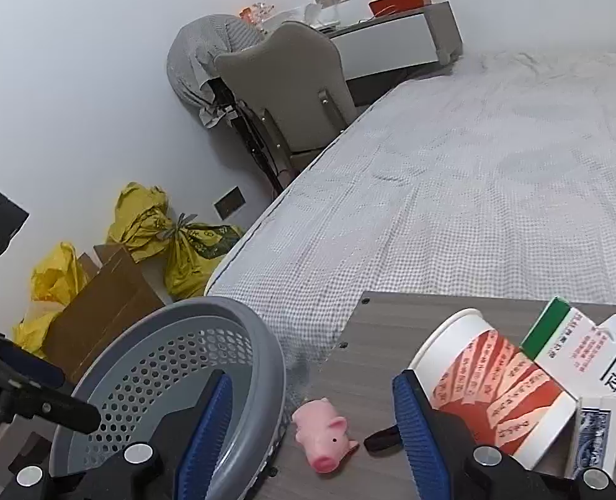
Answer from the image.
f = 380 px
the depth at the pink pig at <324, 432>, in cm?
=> About 20.4 cm
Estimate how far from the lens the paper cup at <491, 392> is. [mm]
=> About 152 mm
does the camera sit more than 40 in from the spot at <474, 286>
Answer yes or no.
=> No
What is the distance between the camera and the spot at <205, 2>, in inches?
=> About 60.2 in
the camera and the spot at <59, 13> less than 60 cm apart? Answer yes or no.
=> No
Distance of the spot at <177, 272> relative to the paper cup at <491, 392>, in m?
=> About 1.375 m
